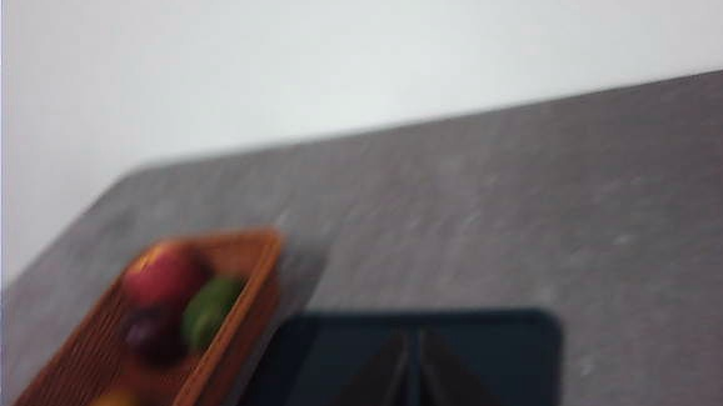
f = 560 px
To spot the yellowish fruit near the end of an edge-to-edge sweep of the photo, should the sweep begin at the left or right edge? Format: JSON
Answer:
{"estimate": "right"}
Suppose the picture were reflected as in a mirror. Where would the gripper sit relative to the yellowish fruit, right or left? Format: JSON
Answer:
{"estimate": "left"}
